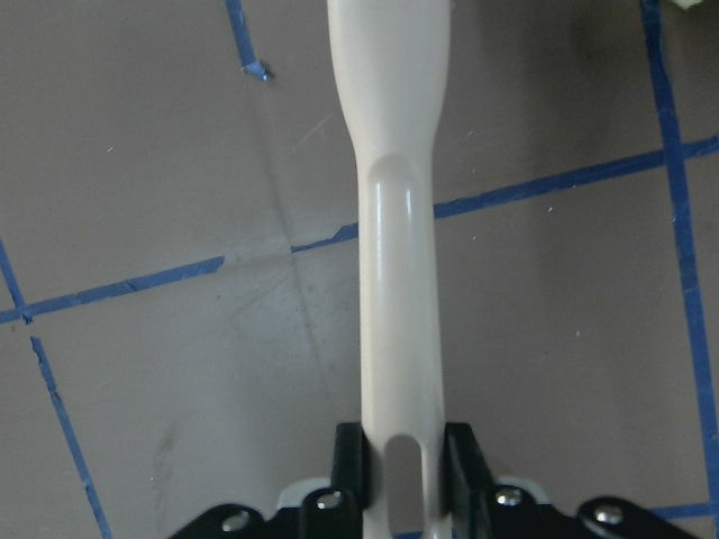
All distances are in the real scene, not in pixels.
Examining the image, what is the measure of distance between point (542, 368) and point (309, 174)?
207 mm

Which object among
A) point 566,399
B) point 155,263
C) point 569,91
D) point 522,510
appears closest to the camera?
point 522,510

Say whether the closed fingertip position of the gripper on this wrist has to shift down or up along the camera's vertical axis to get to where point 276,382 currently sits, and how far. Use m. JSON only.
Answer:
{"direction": "down", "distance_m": 0.027}

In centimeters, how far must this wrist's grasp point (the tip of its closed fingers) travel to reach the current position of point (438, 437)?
2.5

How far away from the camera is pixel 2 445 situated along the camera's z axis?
46.1 centimetres

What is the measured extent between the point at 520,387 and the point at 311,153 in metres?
0.216

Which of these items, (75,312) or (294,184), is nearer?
(294,184)

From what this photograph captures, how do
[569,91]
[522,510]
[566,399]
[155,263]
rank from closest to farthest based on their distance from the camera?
[522,510] → [569,91] → [566,399] → [155,263]

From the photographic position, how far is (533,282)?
0.343m

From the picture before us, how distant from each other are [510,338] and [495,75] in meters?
0.171

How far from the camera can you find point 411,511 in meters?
0.133

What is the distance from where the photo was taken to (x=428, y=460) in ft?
0.447

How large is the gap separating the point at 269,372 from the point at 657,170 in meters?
0.296

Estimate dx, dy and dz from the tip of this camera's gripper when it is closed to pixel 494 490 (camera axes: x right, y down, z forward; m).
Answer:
(0.017, -0.008, -0.043)

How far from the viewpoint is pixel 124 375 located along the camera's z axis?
1.379 ft

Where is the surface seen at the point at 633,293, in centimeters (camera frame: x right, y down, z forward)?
(17.3, 1.4, 33.3)

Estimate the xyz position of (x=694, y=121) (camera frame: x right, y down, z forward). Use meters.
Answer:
(0.196, -0.088, 0.306)

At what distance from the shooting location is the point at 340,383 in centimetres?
38.5

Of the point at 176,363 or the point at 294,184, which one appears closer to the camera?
the point at 294,184

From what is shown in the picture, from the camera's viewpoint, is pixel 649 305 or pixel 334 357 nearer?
pixel 649 305

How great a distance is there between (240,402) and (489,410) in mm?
188

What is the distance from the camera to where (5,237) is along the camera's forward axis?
0.413m

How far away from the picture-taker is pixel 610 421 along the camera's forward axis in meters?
0.354

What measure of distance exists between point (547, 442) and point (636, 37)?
26.6 centimetres

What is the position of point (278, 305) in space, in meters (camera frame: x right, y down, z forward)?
(-0.062, 0.025, 0.381)

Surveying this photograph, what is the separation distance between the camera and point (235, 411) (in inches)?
16.05

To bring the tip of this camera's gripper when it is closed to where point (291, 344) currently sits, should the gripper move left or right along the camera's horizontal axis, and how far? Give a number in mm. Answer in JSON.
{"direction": "left", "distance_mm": 65}
